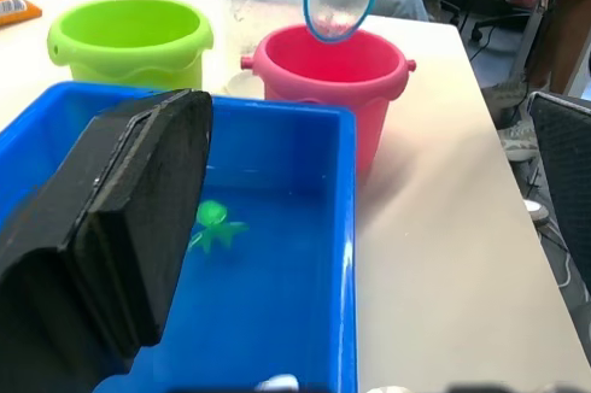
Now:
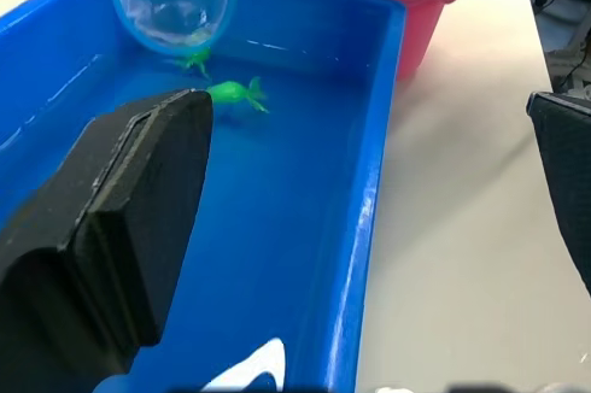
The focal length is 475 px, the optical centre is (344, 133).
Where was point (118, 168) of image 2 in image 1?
on the gripper
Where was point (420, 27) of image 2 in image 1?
[371, 124]
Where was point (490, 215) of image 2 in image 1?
[470, 314]
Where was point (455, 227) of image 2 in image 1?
[438, 337]
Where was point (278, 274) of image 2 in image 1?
out of view
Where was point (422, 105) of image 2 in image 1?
[385, 198]
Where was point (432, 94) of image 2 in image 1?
[392, 184]
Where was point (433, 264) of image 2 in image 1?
[423, 389]
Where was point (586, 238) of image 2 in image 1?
on the gripper
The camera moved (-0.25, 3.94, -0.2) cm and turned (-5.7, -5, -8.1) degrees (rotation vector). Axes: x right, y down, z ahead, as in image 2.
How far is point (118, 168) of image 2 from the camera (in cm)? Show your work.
Match in image 1: it moves with the camera, so can't triangulate
Depth by eye ~ 6.1 cm
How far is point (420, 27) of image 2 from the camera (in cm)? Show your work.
Match in image 1: (371, 124)
Lens distortion: small
Corrected for the turn = (371, 124) rotated by (5.7, 5, 8.1) degrees = (417, 83)
Parallax in y = 83 - 27 = 56 px
Pixels from centre = 83 - 133 = -50 px
Depth = (focal length * move down - pixels from centre * move ahead) / parallax = (475 * 3.94 - (-50) * (-0.2)) / 56 = (1871.5 - 10) / 56 = 1861.5 / 56 = 33.2 cm
